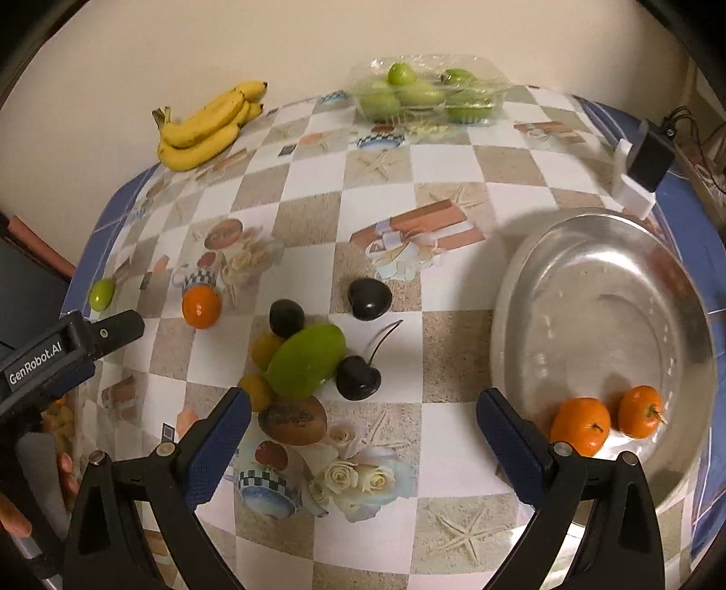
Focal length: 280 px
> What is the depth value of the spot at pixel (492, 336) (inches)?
It's 5.5 in away.
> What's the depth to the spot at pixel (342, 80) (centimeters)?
The camera is 33.1 cm from the spot at pixel (342, 80).
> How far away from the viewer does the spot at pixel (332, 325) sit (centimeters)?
The camera is 18.0 cm from the spot at pixel (332, 325).
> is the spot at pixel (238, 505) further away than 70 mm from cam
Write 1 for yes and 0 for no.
1
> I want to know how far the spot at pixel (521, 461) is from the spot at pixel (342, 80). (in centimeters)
50.0 cm or so.
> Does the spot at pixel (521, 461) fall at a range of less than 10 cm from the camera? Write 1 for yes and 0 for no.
1
